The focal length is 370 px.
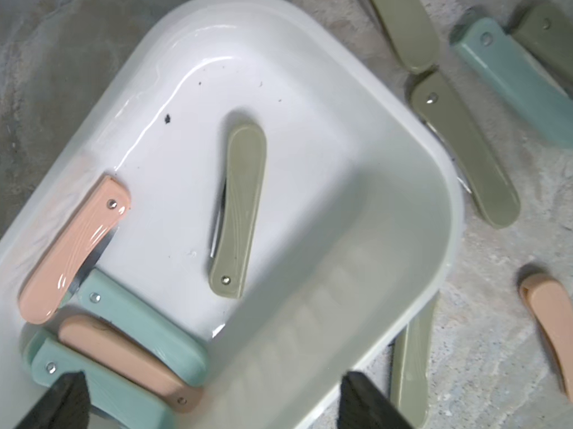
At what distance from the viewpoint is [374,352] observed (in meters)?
0.205

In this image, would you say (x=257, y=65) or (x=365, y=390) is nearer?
(x=365, y=390)

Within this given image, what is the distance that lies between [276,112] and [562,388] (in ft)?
0.880

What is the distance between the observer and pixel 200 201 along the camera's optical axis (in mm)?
219

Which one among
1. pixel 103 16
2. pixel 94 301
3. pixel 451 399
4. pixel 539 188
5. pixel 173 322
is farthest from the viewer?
pixel 451 399

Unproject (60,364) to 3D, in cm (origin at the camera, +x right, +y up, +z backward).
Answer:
(-13.4, -8.4, -20.8)

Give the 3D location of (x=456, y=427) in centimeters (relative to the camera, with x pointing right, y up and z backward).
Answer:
(11.3, -13.7, -30.5)

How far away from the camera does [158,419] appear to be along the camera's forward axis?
0.232 m

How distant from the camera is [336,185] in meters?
0.233

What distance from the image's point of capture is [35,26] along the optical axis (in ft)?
0.571

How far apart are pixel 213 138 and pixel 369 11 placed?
0.355 ft

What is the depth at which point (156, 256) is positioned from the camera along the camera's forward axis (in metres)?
0.223

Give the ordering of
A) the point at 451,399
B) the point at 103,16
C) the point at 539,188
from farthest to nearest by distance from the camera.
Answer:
the point at 451,399
the point at 539,188
the point at 103,16

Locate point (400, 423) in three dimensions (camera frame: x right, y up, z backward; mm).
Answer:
(21, -38, -85)

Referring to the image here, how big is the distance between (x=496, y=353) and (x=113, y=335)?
25.2cm

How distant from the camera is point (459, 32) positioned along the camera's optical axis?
0.226 meters

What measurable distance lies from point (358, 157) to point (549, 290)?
14.4cm

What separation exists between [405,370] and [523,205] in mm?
122

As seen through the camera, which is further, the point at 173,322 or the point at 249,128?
the point at 173,322

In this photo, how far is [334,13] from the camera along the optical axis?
0.208 meters

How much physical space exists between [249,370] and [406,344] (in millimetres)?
102

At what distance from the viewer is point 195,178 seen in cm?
21.4

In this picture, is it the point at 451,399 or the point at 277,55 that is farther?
the point at 451,399
